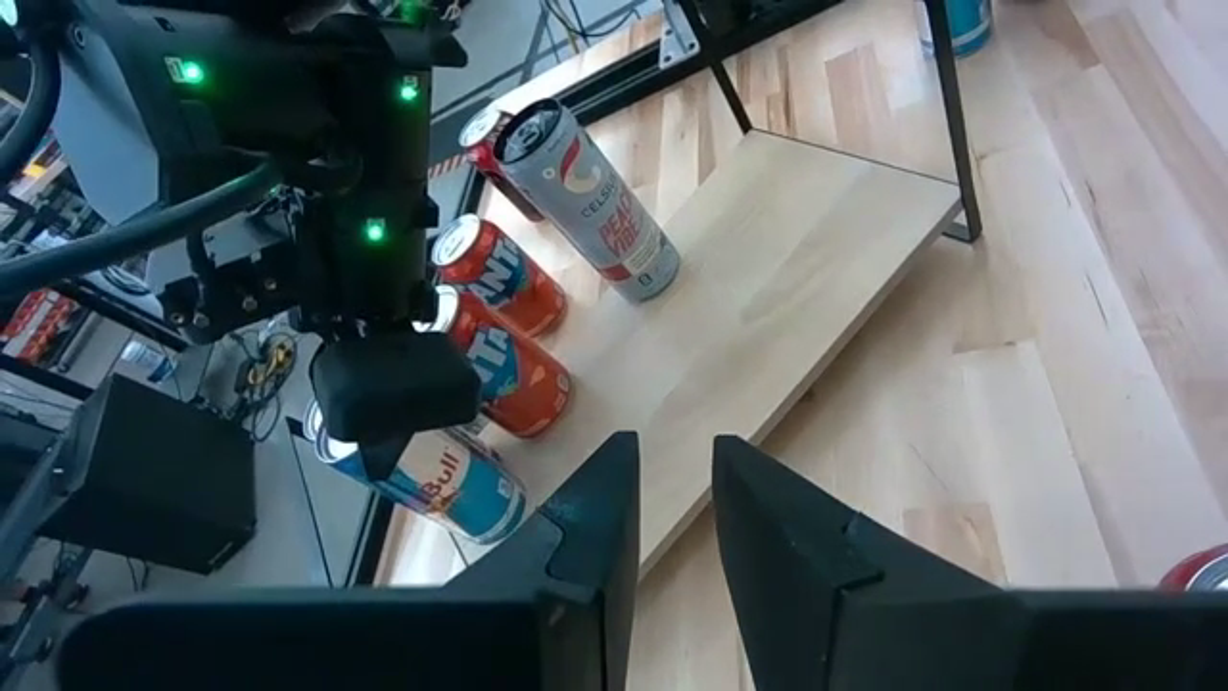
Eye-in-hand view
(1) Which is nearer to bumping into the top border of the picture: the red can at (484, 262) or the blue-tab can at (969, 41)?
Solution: The blue-tab can.
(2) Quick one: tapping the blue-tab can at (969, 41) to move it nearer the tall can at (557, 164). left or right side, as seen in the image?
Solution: Right.
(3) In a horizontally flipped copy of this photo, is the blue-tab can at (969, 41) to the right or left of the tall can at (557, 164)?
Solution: Left.
